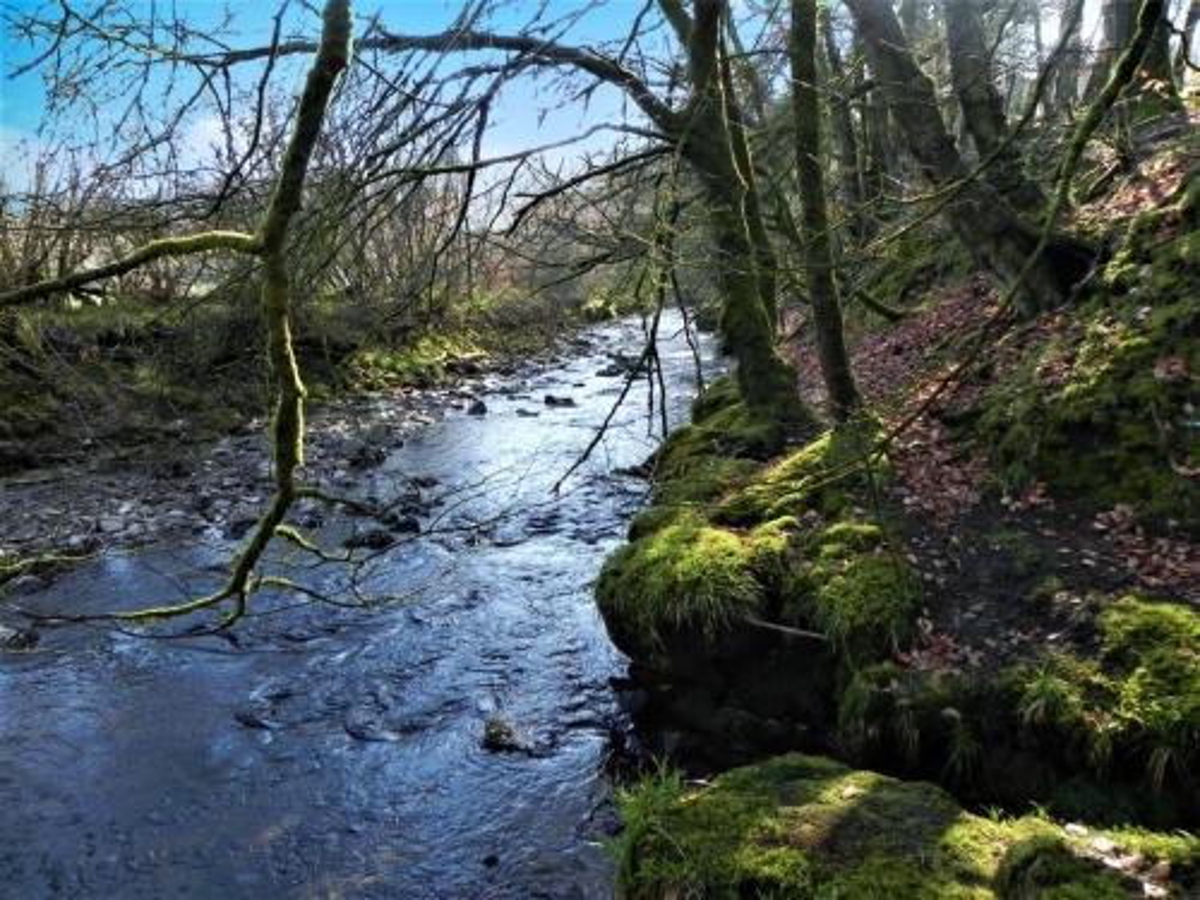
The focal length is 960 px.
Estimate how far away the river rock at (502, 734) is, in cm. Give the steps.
Opposite edges: (481, 743), (528, 743)
Physical size ≈ 30.5 cm
Size in the image = 528 - 481 = 47 px
Depth = focal length * physical size / size in the image = 960 * 30.5 / 47 = 623.0 cm
